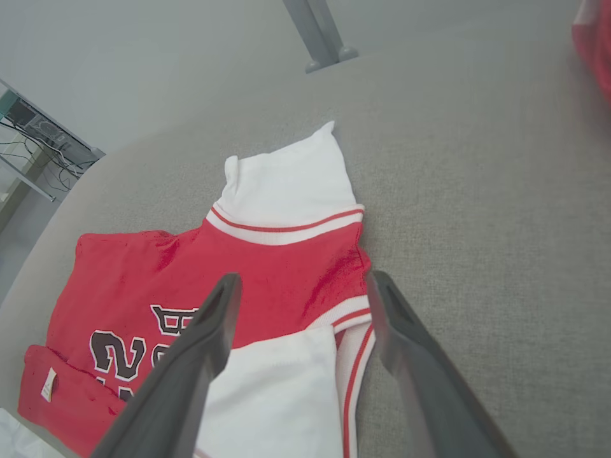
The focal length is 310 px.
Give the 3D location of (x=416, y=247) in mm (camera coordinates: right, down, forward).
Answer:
(70, 12, 200)

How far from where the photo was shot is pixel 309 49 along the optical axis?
64.0cm

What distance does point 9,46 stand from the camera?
79.3 centimetres

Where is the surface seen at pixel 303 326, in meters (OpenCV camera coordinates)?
(-0.002, 0.065, 0.205)

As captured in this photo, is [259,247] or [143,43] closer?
[259,247]

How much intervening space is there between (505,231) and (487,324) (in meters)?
0.06

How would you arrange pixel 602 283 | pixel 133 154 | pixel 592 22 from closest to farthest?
1. pixel 602 283
2. pixel 592 22
3. pixel 133 154

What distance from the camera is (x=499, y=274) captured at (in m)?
0.17

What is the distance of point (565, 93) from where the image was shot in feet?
0.68

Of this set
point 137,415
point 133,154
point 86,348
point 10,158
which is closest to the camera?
point 137,415

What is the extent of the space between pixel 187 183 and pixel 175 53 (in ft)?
1.64

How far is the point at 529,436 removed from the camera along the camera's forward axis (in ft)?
0.42

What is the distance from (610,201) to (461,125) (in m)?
0.10

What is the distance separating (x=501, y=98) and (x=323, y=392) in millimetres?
235

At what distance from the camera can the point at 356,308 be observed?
18.9 cm

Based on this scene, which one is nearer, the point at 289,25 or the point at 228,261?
the point at 228,261

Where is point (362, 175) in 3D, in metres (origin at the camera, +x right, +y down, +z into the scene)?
(0.045, -0.041, 0.252)

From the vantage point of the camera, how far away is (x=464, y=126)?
0.23m

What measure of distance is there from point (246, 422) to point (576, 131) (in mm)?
271

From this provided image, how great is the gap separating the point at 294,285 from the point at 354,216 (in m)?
0.06

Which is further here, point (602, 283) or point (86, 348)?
point (86, 348)

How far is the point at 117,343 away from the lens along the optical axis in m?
0.29

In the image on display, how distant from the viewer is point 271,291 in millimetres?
229
